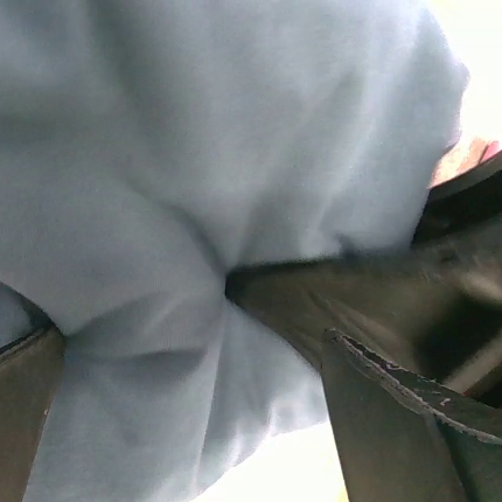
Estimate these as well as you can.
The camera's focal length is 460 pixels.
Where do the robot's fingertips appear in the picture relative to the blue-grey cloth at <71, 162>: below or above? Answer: Below
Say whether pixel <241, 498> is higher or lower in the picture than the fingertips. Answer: Lower
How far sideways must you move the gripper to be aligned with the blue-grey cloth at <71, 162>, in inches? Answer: Left by 1.1 inches
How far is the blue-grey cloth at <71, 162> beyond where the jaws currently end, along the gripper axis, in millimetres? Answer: ~17 millimetres
